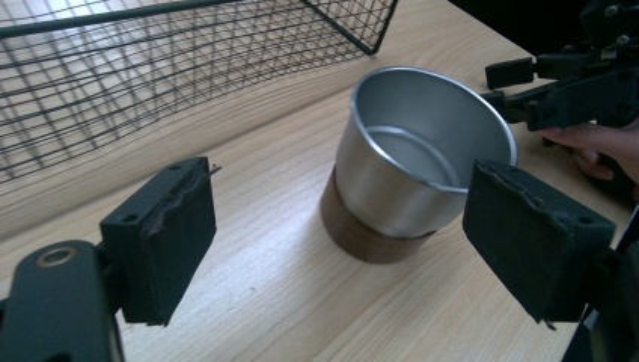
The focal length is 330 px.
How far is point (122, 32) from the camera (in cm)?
26.2
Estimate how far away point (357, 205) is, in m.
0.16
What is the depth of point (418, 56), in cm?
34.6
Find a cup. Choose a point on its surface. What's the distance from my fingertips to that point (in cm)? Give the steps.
Where the fingertips would meet: pixel (348, 187), depth: about 11.2 cm
Cup: pixel (410, 160), depth: about 20.3 cm
Ahead = object depth - fingertip depth = 20.3 - 11.2 = 9.1 cm
Right of the fingertips: about 4.7 cm
Down from the fingertips: about -1.5 cm
Straight-line distance = sqrt(ahead^2 + right^2 + down^2) = sqrt(9.1^2 + 4.7^2 + (-1.5)^2) = 10.4 cm
